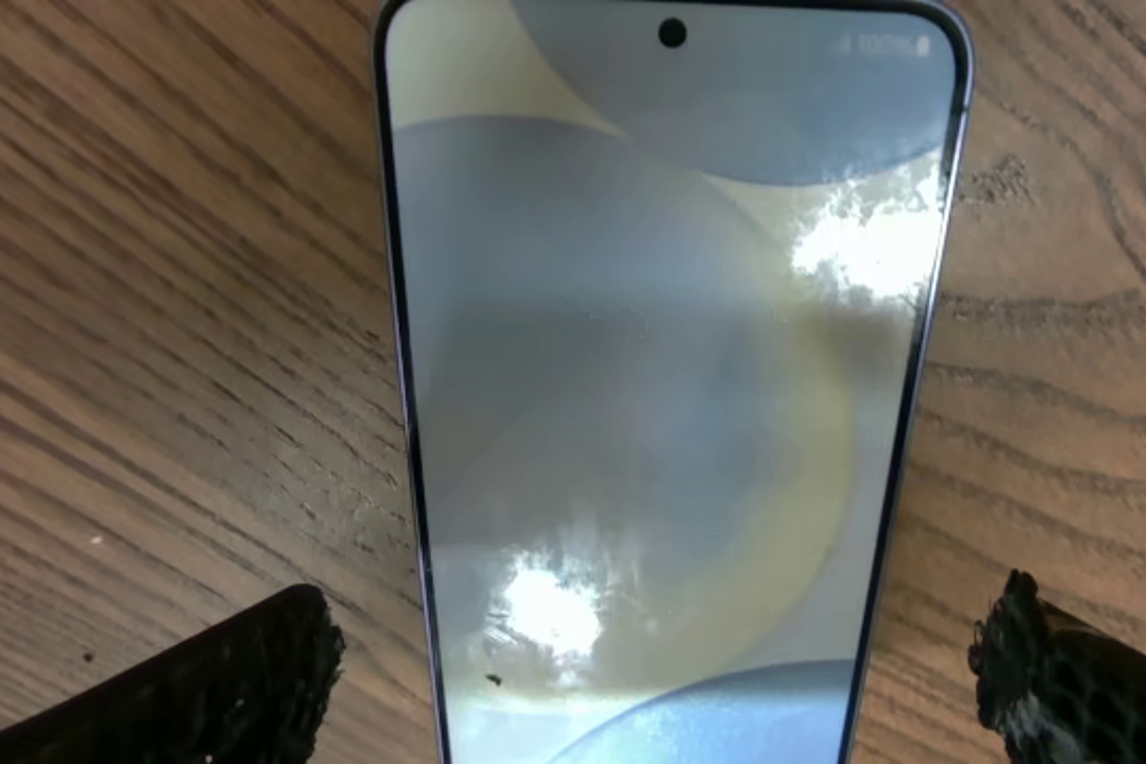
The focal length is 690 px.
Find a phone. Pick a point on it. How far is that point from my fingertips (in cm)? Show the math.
Where the fingertips would meet: pixel (664, 627), depth ≈ 9.5 cm
Phone: pixel (671, 162), depth ≈ 8.9 cm
Forward = object depth - fingertip depth = 8.9 - 9.5 = -0.6 cm
Right of the fingertips ≈ 0.1 cm
Down from the fingertips ≈ -6.2 cm
Total distance = √(forward² + right² + down²) = √((-0.6)² + 0.1² + (-6.2)²) = 6.2 cm
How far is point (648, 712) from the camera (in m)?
0.12
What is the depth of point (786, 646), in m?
0.12
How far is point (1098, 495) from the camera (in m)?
0.12
